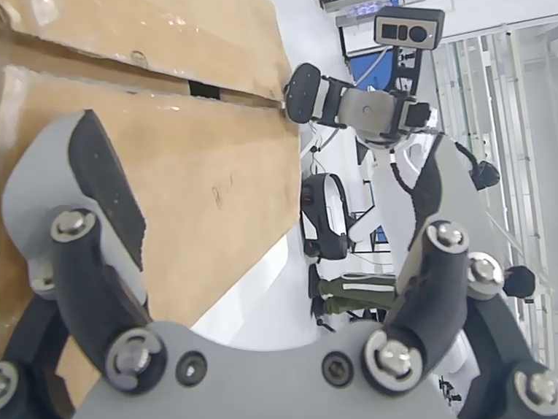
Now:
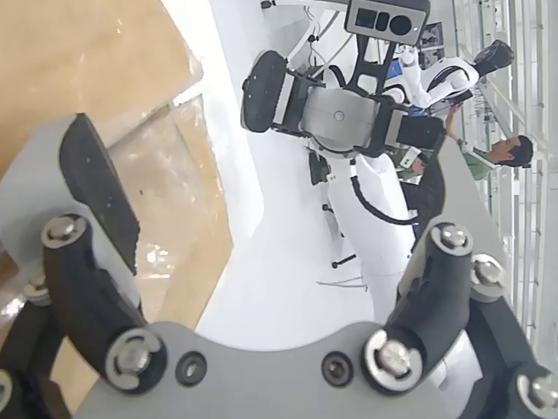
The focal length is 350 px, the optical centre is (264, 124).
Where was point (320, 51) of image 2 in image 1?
[321, 161]
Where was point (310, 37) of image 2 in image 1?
[312, 148]
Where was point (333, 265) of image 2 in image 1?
hidden
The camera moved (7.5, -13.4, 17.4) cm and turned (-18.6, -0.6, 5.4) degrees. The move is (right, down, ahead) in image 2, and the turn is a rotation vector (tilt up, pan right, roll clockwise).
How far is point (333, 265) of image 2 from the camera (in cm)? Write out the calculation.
In image 1: hidden, so can't triangulate
Estimated depth ≈ 322.7 cm
